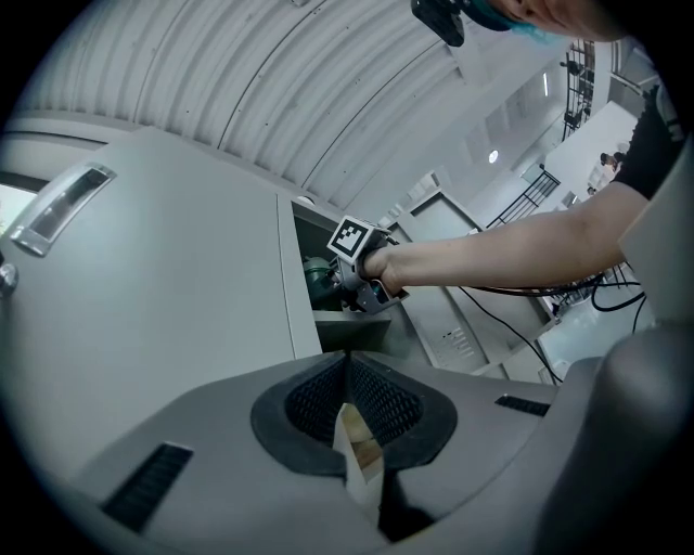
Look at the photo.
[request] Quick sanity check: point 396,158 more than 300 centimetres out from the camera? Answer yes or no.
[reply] No.
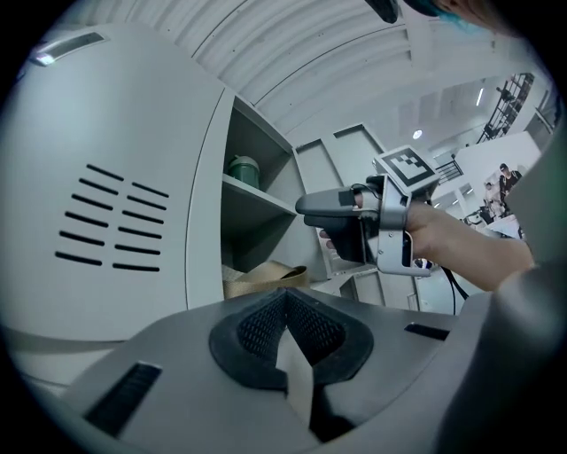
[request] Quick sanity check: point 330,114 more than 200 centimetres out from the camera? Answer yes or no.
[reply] No.
